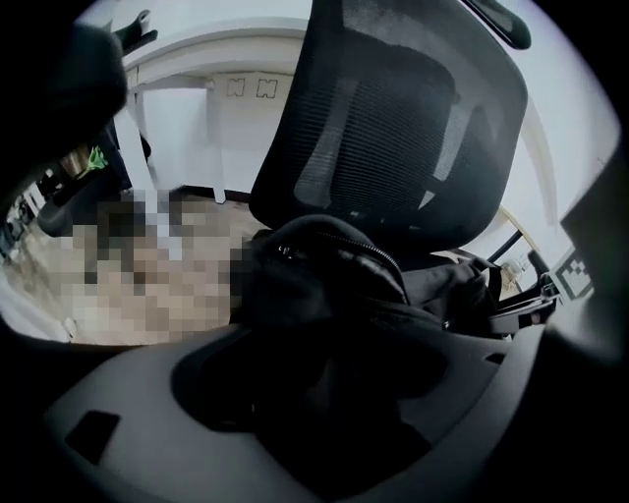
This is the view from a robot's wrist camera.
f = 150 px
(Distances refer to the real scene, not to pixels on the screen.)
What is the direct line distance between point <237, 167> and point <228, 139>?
My estimate is 0.18 metres.
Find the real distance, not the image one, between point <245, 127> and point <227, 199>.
They're about 0.54 metres apart.
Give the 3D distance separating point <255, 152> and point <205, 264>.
Just about 0.70 metres.
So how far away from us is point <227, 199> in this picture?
Somewhere near 0.99 metres.
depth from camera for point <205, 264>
Around 0.68 metres.
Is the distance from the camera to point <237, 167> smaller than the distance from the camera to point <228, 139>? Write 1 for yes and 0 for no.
0
